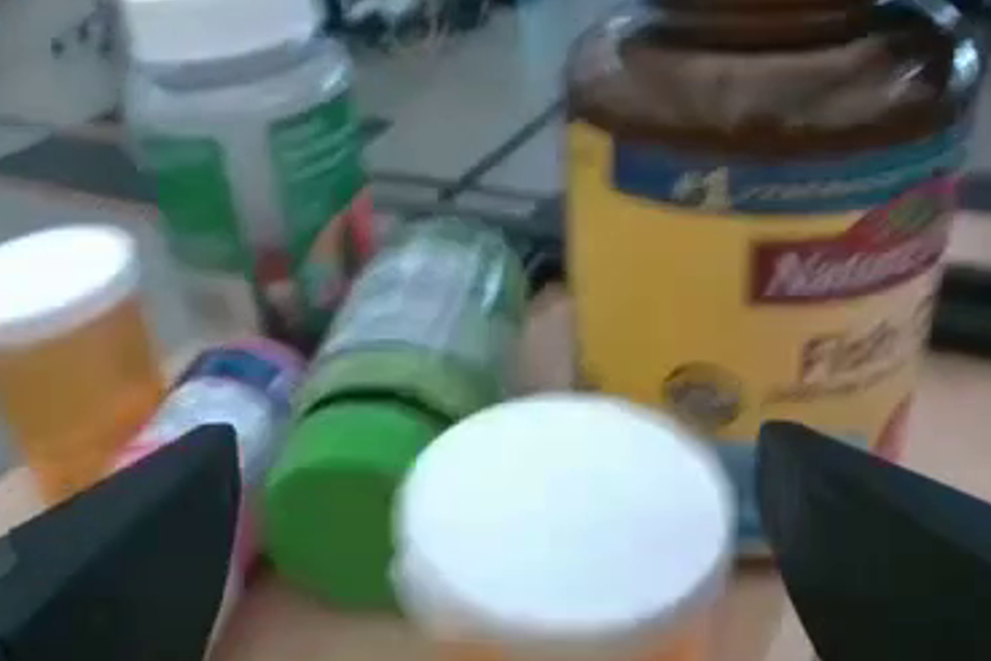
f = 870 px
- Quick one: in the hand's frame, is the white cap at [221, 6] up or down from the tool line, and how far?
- up: 2.1 in
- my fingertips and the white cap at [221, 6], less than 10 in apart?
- yes
